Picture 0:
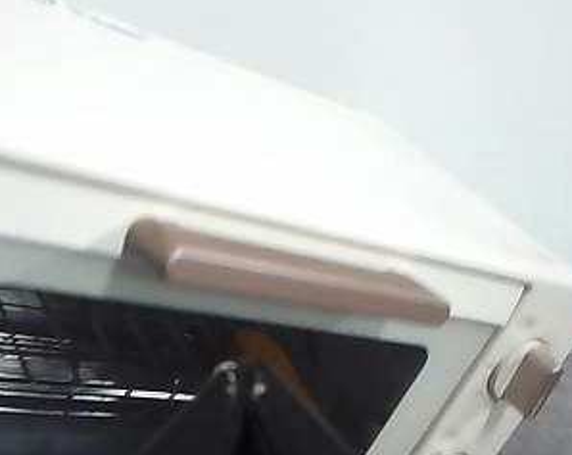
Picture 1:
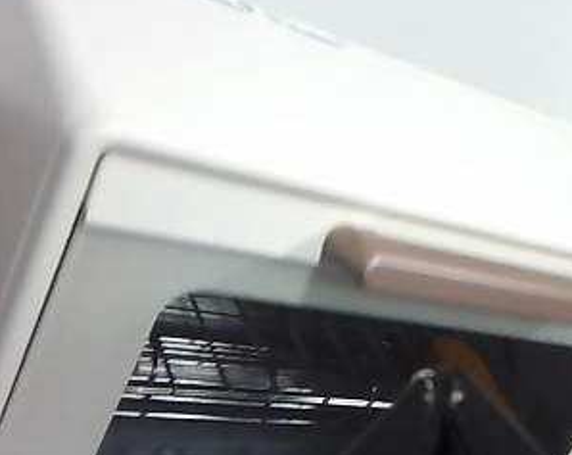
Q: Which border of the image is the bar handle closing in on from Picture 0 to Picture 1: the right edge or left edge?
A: right edge
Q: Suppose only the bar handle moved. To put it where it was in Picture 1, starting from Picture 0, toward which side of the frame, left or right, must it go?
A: right
